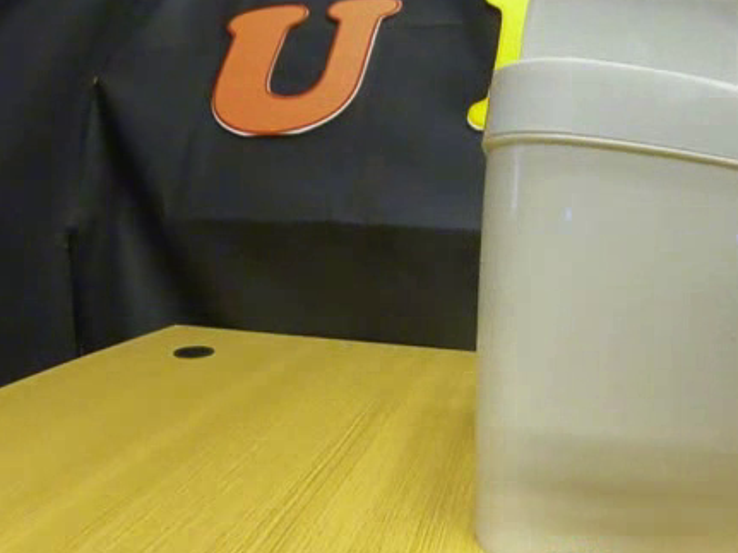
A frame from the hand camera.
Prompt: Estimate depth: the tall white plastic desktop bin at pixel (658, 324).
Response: approximately 21.5 cm

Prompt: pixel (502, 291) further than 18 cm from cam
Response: yes

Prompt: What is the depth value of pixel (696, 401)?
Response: approximately 21.3 cm

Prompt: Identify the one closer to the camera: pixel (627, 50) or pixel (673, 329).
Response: pixel (673, 329)

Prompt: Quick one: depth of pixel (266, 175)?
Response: approximately 81.0 cm

